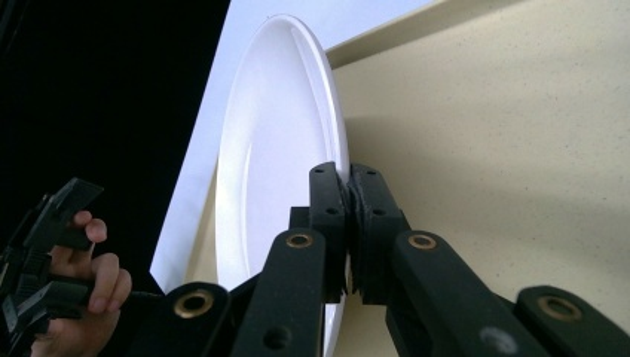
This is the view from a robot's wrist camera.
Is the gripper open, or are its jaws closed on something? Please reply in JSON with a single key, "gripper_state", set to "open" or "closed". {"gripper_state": "closed"}
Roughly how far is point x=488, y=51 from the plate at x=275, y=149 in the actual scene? 13.0 cm.
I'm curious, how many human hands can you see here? There is one human hand in view.
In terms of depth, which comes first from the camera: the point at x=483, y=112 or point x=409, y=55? The point at x=483, y=112.
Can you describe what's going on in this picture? A black gripper is pinching the rim of a pale, whitish plate beside a speckled cream surface. On the left, part of a person's hand is holding a black device against a very dark background.
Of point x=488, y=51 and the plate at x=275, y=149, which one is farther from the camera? The plate at x=275, y=149.
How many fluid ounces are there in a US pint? There are 16 US fluid ounces in a US pint.
